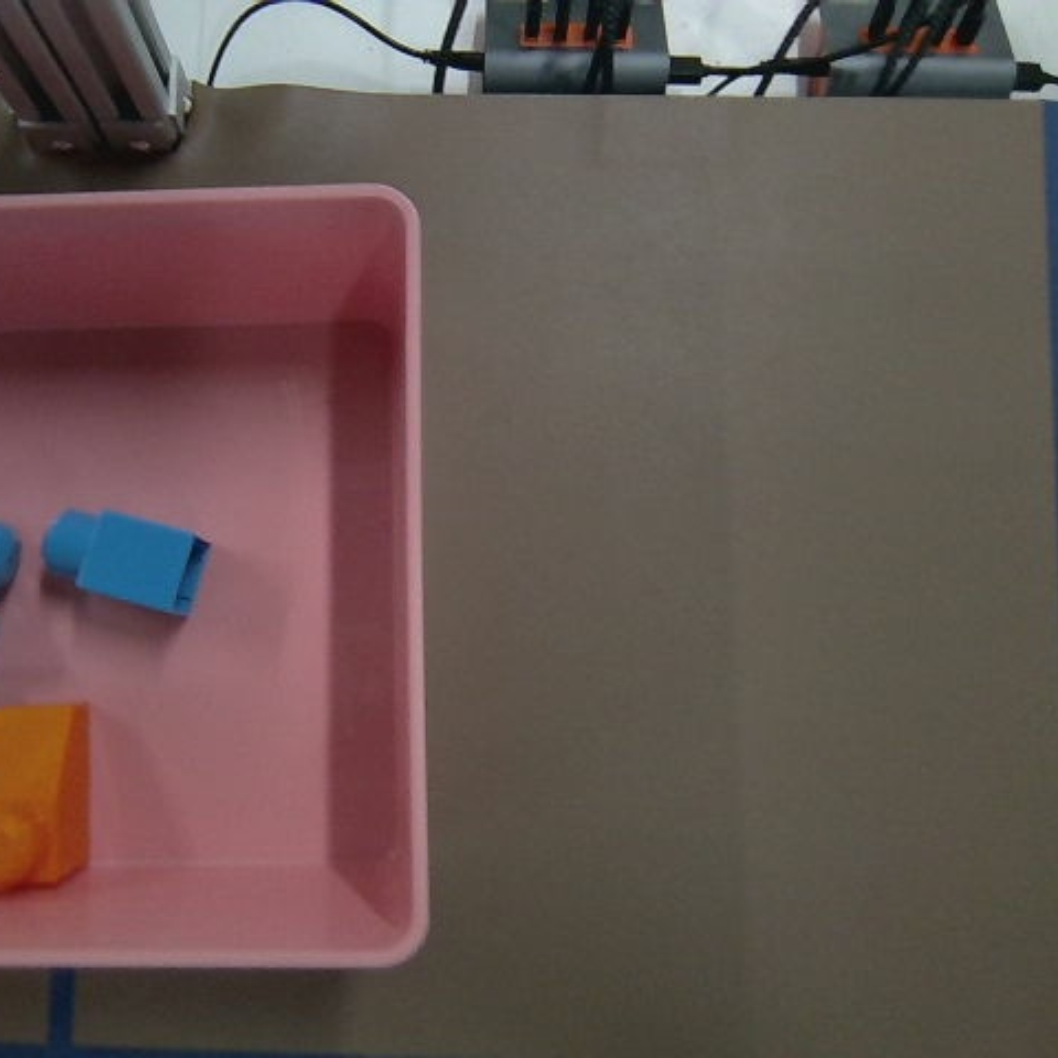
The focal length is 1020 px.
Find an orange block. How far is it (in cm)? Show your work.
Position in the image: (27, 836)
Edge pixels: (24, 706), (24, 884)
Apparent span = 884 - 706 = 178 px
Real span ~ 6.5 cm
Distance = focal length * real span / apparent span = 1020 * 6.5 / 178 = 37.2 cm
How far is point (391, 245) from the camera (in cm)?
35.3
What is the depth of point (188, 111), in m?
0.435
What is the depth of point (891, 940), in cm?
38.9
